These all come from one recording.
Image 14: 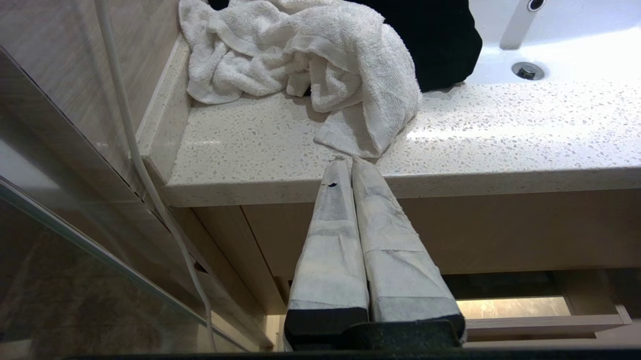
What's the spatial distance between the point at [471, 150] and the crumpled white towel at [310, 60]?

about 7.1 in

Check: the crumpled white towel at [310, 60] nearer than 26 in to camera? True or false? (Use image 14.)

true

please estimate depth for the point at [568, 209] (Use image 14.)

about 16.0 in

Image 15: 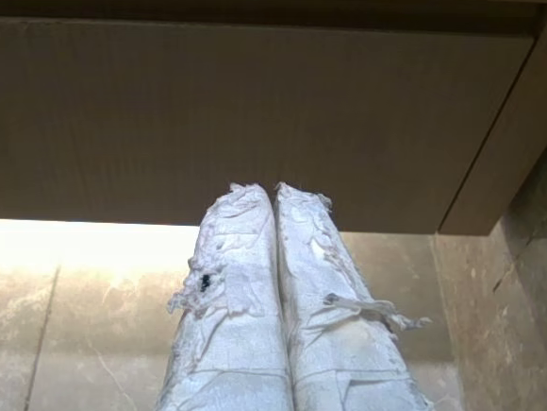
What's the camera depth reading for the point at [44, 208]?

about 26.0 in

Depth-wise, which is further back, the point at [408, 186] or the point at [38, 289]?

the point at [38, 289]

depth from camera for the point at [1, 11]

about 18.8 in

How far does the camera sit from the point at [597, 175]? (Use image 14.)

about 12.0 in

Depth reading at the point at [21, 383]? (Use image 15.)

about 30.0 in

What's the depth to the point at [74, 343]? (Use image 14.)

about 9.9 in

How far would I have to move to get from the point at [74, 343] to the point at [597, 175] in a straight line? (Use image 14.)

about 18.7 in

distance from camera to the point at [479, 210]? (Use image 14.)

about 15.8 in

